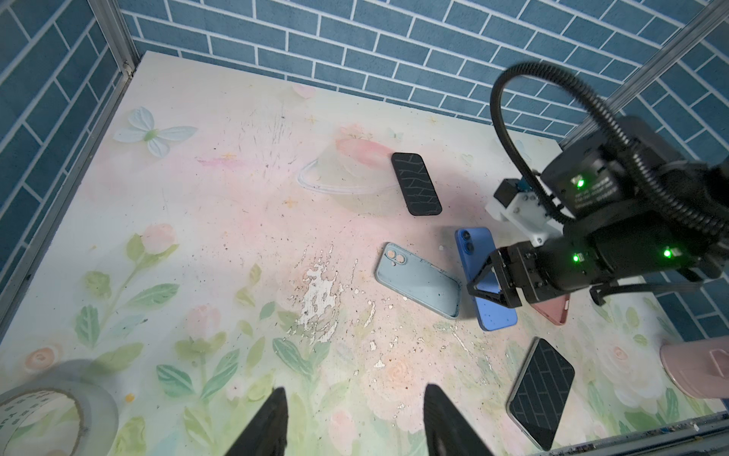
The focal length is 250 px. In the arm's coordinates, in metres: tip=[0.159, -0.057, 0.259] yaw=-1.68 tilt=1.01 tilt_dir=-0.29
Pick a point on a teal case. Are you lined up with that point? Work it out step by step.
Teal case: at (414, 277)
Where the gripper would land if lowered vertically: (292, 405)
Offset right in the image ≈ 0.180 m
Offset up in the image ≈ 0.173 m
Image right, in the arm's axes = (cos(yaw), sin(yaw)) = (cos(-1.68), sin(-1.68)) = (-0.109, -0.994)
Image up, in the arm's axes = (-sin(yaw), cos(yaw)) = (0.994, -0.109)
Move = offset right × image right + offset up × image up = 0.180 × (-0.109, -0.994) + 0.173 × (0.994, -0.109) = (0.152, -0.198) m
Goal = tip + move = (0.159, -0.057) + (0.152, -0.198) = (0.311, -0.255) m
Distance to move = √(0.152² + (-0.198)²) = 0.250 m
Lined up (within 0.02 m)? 0.250 ≥ 0.02, so no
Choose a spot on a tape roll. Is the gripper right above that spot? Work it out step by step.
Tape roll: at (97, 425)
Where the gripper would land if lowered vertically: (292, 405)
Offset right in the image ≈ -0.178 m
Offset up in the image ≈ -0.015 m
Image right, in the arm's axes = (cos(yaw), sin(yaw)) = (cos(-1.68), sin(-1.68)) = (-0.109, -0.994)
Image up, in the arm's axes = (-sin(yaw), cos(yaw)) = (0.994, -0.109)
Move = offset right × image right + offset up × image up = -0.178 × (-0.109, -0.994) + (-0.015) × (0.994, -0.109) = (0.004, 0.179) m
Goal = tip + move = (0.159, -0.057) + (0.004, 0.179) = (0.163, 0.122) m
Distance to move = √(0.004² + 0.179²) = 0.179 m
Lined up (within 0.02 m)? 0.179 ≥ 0.02, so no
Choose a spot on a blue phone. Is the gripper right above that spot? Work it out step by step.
Blue phone: at (474, 241)
Where the gripper would land if lowered vertically: (292, 405)
Offset right in the image ≈ 0.245 m
Offset up in the image ≈ 0.203 m
Image right, in the arm's axes = (cos(yaw), sin(yaw)) = (cos(-1.68), sin(-1.68)) = (-0.109, -0.994)
Image up, in the arm's axes = (-sin(yaw), cos(yaw)) = (0.994, -0.109)
Move = offset right × image right + offset up × image up = 0.245 × (-0.109, -0.994) + 0.203 × (0.994, -0.109) = (0.175, -0.266) m
Goal = tip + move = (0.159, -0.057) + (0.175, -0.266) = (0.334, -0.323) m
Distance to move = √(0.175² + (-0.266)²) = 0.318 m
Lined up (within 0.02 m)? 0.318 ≥ 0.02, so no
